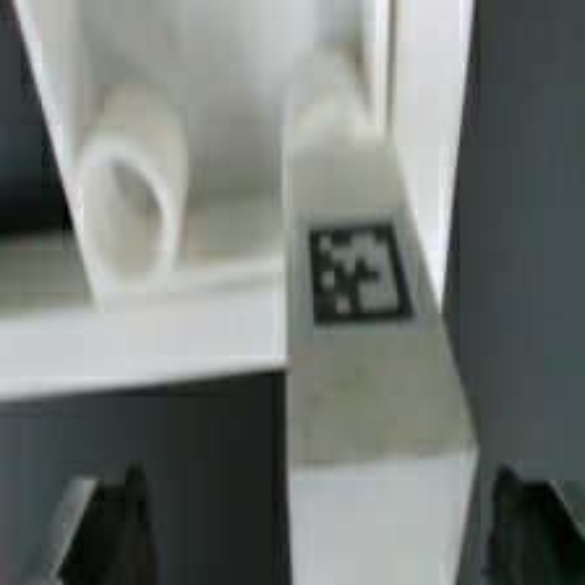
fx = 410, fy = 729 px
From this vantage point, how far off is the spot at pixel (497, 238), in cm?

17.7 cm

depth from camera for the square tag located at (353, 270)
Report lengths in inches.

3.6 in

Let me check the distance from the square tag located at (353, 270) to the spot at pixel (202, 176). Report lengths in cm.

8.8 cm

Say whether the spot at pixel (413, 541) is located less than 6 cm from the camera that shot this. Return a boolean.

False

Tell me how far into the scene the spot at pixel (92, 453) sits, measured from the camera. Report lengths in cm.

21.0 cm

